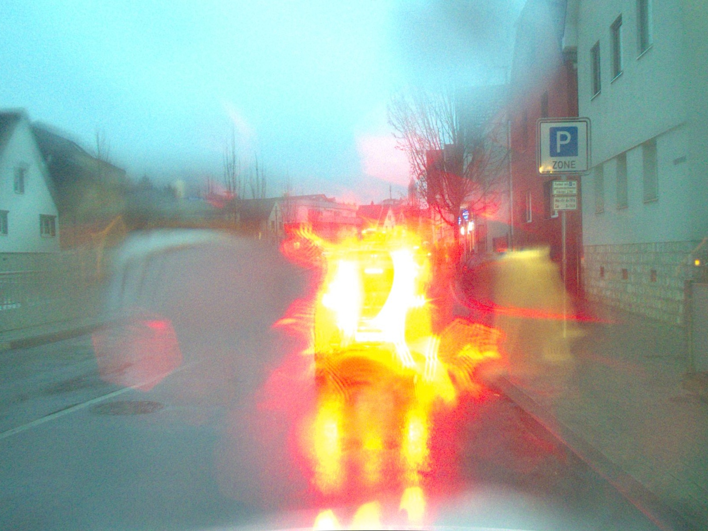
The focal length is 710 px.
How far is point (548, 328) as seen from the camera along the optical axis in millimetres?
12657

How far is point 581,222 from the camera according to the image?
816 inches

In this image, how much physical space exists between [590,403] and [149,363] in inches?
243

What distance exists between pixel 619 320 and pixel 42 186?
129ft

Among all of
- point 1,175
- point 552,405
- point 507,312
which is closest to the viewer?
point 552,405

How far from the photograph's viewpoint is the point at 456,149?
19.8m

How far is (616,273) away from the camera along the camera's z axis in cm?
1693

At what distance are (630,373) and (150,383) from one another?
5.81 meters

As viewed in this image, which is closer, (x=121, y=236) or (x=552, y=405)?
(x=552, y=405)

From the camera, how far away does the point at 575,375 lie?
869 centimetres

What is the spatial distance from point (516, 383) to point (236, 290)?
20.0 metres

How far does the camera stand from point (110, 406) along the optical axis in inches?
295

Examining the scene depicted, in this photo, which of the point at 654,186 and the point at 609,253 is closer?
the point at 654,186

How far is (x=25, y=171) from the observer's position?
139 feet

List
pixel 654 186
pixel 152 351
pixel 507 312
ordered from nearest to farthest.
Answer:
1. pixel 152 351
2. pixel 507 312
3. pixel 654 186

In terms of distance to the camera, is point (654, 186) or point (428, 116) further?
point (428, 116)

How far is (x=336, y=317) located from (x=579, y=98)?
45.6 ft

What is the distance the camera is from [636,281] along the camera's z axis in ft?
50.5

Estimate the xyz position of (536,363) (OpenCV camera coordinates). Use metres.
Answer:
(2.48, 1.27, 9.67)

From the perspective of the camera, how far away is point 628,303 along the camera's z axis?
1602 centimetres

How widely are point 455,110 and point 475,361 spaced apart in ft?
36.1

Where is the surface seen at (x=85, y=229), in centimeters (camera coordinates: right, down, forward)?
(-2058, -263, 5528)

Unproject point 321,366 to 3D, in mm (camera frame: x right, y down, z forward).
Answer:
(-446, 1302, 9689)
